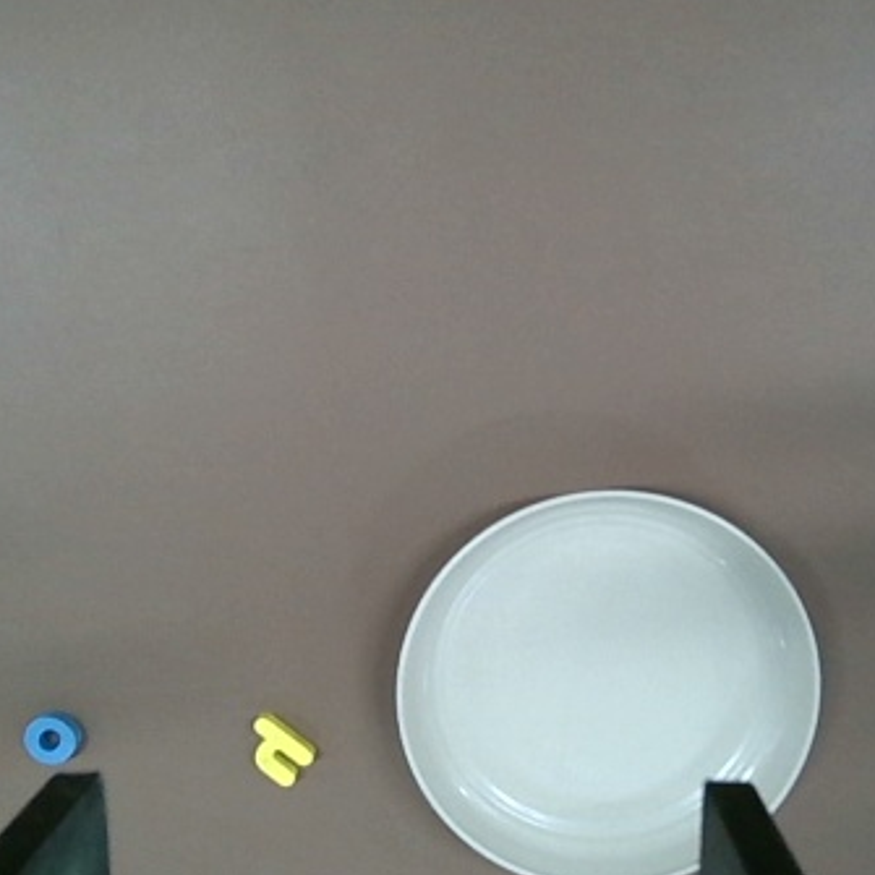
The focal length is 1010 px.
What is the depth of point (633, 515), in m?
0.474
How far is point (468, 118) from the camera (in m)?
0.453
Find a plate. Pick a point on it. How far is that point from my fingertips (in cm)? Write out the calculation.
Where the fingertips would meet: pixel (412, 803), depth: about 16.4 cm
Plate: pixel (609, 654), depth: about 49.0 cm
Forward = object depth - fingertip depth = 49.0 - 16.4 = 32.6 cm
Right of the fingertips: about 7.4 cm
Down from the fingertips: about 4.6 cm
Distance = sqrt(forward^2 + right^2 + down^2) = sqrt(32.6^2 + 7.4^2 + 4.6^2) = 33.7 cm
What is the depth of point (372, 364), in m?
0.470
